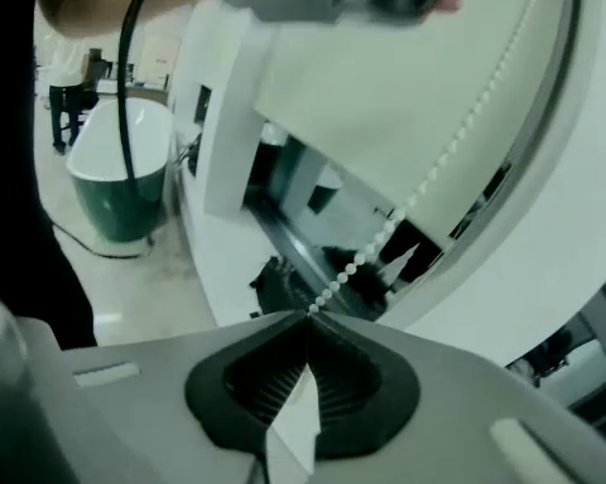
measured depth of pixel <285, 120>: 46 centimeters
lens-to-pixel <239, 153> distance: 70 centimeters
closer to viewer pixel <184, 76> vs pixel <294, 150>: pixel <294, 150>
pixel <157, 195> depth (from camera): 94 centimeters
